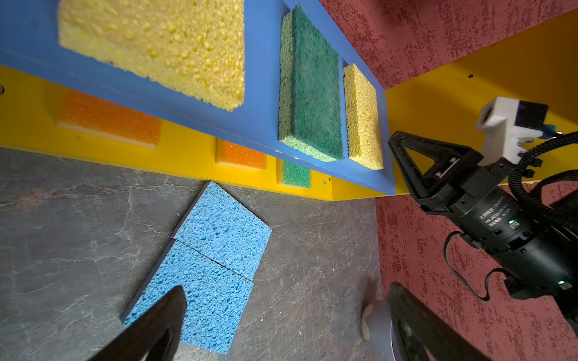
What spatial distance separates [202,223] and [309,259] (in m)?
0.227

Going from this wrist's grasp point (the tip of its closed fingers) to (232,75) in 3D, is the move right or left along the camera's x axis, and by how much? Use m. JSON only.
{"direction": "left", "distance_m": 0.031}

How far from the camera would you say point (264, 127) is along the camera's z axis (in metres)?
0.153

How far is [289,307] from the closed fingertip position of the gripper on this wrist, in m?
0.285

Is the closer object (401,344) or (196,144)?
(401,344)

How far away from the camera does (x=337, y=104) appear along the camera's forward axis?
20.6 cm

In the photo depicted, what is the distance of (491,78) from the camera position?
0.998 feet

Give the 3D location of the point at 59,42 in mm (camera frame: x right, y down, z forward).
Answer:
(-87, -49, 78)

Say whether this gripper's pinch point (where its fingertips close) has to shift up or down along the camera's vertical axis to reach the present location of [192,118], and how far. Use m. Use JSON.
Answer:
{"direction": "up", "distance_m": 0.083}

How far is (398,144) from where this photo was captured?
25.6 centimetres

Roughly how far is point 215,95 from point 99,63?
0.159ft

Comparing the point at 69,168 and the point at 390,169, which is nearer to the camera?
the point at 69,168

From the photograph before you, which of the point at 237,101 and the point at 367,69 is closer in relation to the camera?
the point at 237,101

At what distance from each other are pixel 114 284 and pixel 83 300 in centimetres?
2.1

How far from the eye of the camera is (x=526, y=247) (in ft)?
0.640

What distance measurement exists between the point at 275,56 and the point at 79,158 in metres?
0.191

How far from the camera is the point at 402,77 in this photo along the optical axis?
56.1cm

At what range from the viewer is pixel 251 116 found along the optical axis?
145 millimetres

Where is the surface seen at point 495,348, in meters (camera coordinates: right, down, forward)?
(0.500, 0.378, 0.484)

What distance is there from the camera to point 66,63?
0.080 meters

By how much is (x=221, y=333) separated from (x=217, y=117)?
23.4cm

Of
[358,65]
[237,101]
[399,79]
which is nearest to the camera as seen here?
[237,101]

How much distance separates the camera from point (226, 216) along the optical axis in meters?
0.264

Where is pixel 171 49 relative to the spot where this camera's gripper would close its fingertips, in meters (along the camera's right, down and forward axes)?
(-0.053, -0.108, 0.001)

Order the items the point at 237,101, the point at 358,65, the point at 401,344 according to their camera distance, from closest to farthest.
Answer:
the point at 401,344 → the point at 237,101 → the point at 358,65

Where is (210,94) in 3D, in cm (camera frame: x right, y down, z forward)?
(-4.2, -4.4, 11.3)

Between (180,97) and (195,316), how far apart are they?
0.214 metres
